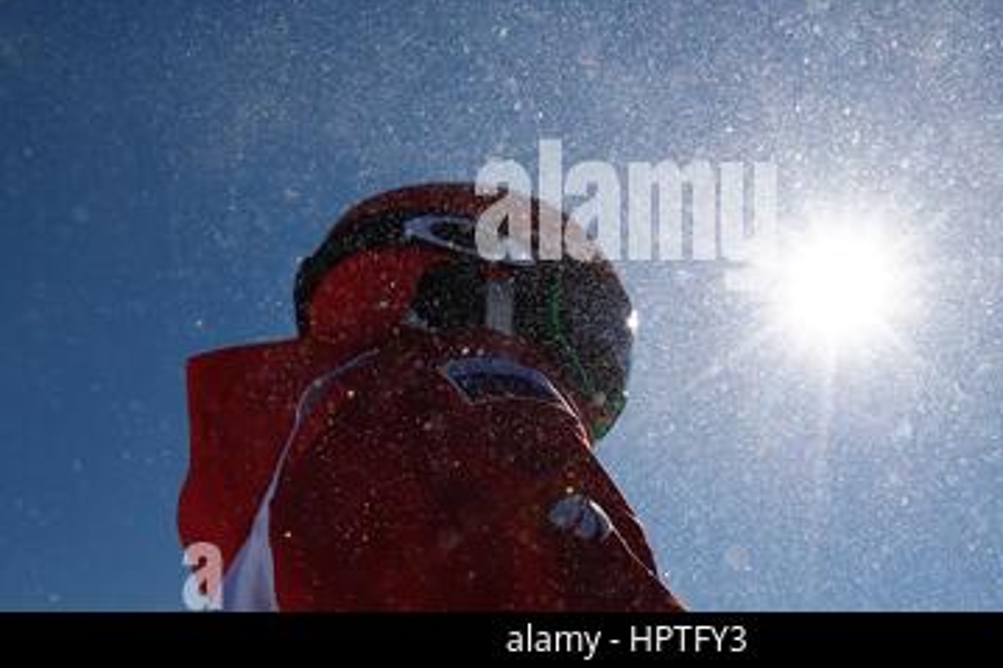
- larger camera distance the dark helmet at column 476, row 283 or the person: the dark helmet
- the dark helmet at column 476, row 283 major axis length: 0.9 feet
